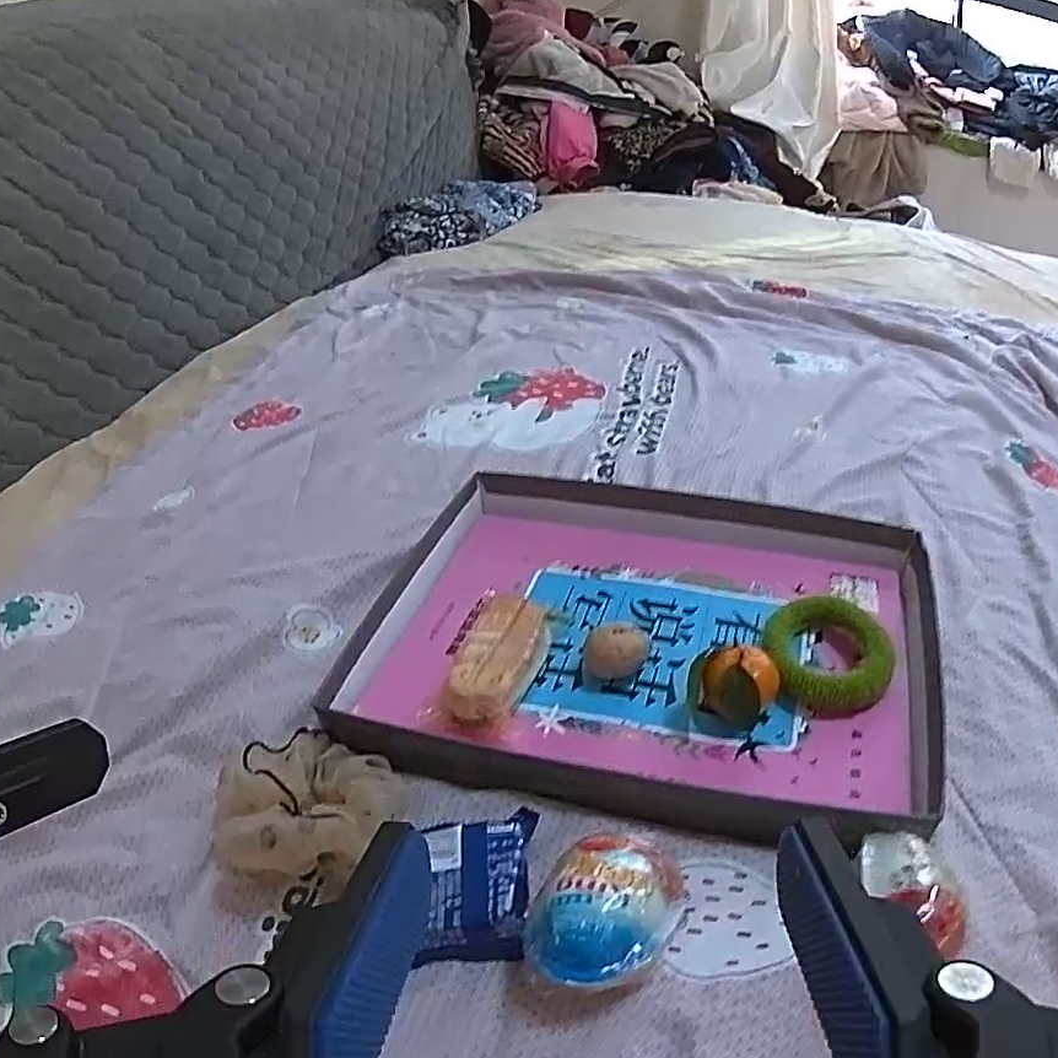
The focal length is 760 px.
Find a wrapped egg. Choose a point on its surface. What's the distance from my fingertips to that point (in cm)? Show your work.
Where the fingertips would meet: pixel (615, 849), depth ~ 12.9 cm
Wrapped egg: pixel (604, 906), depth ~ 24.4 cm
Forward = object depth - fingertip depth = 24.4 - 12.9 = 11.5 cm
Right of the fingertips ~ -0.3 cm
Down from the fingertips ~ 5.3 cm
Distance = sqrt(forward**2 + right**2 + down**2) = sqrt(11.5**2 + (-0.3)**2 + 5.3**2) = 12.7 cm
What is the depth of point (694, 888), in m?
0.303
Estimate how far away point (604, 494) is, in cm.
49.3
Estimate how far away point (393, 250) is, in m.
1.200
